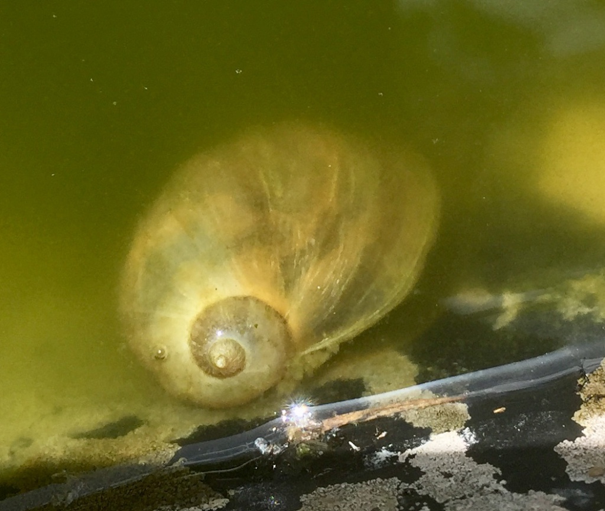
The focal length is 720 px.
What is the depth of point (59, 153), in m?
0.086
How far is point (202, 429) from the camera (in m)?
0.085
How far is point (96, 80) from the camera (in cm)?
8.6
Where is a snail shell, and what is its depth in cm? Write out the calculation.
Pixel: (271, 259)
Opposite edges: (133, 349), (421, 162)
Size in pixels = √((421 − 133)² + (349 − 162)²) = 343 px
Physical size ≈ 4.1 cm
Distance from the camera = focal length × physical size / size in pixels = 720 × 4.1 / 343 = 8.6 cm
